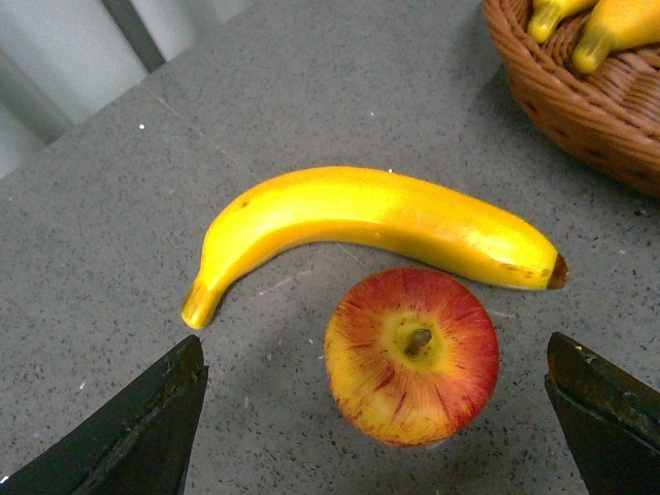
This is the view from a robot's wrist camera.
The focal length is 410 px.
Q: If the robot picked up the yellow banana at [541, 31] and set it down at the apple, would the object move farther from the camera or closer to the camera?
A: Closer.
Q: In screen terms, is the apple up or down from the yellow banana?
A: Down.
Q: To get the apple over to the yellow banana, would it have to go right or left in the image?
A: Right.
